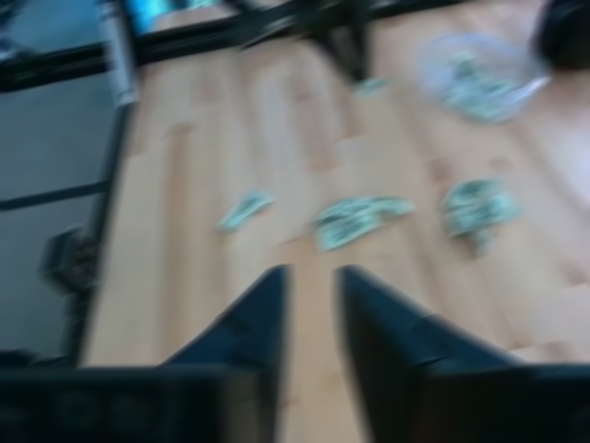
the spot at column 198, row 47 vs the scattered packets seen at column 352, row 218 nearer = scattered packets seen at column 352, row 218
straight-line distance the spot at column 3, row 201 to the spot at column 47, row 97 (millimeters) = 827
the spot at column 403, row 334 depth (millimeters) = 70
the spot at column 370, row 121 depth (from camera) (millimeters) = 515
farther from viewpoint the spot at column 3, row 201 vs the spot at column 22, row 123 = spot at column 22, row 123
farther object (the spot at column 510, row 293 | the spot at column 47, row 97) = spot at column 47, row 97
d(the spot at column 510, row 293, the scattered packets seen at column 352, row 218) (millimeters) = 157
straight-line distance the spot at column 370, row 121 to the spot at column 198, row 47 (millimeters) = 348
